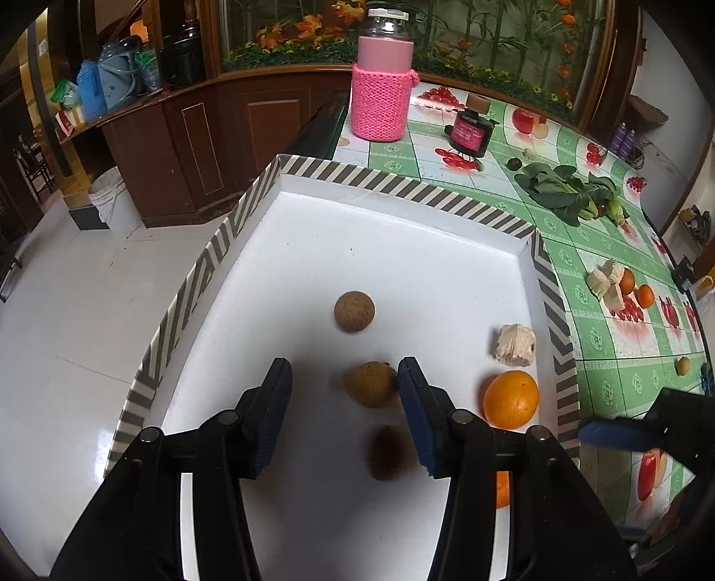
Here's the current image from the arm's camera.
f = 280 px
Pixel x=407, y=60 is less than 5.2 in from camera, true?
Nope.

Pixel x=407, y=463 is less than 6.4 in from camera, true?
Yep.

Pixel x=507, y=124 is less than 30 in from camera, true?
Yep.

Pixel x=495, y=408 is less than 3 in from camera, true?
Nope.

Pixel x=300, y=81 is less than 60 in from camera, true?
Yep.

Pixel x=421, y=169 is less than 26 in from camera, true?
Yep.

